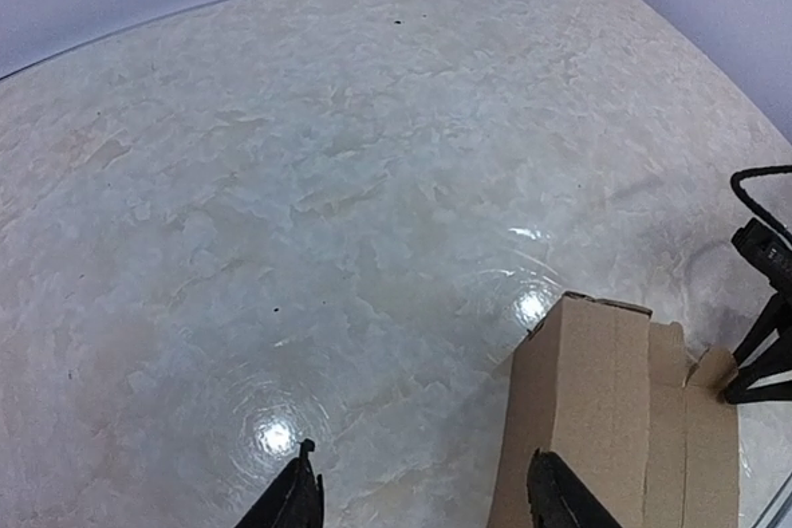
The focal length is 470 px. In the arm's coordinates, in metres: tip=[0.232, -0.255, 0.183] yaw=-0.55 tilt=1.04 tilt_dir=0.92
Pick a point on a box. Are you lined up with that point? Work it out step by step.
Box: at (609, 394)
Where the gripper would land, going straight down: (372, 499)
Error right in the picture ≈ 0.102 m
Error up in the picture ≈ 0.039 m
Picture right, in the arm's axes = (cos(yaw), sin(yaw)) = (cos(-0.55), sin(-0.55)) = (0.853, -0.523)
Picture up, in the arm's axes = (-sin(yaw), cos(yaw)) = (0.523, 0.853)
Move = error right × picture right + error up × picture up = 0.102 × (0.853, -0.523) + 0.039 × (0.523, 0.853) = (0.107, -0.020) m
New position = tip + move = (0.232, -0.255) + (0.107, -0.020) = (0.339, -0.275) m
Length of the move = √(0.107² + (-0.020)²) = 0.109 m
Lined up (within 0.02 m)? 0.109 ≥ 0.02, so no
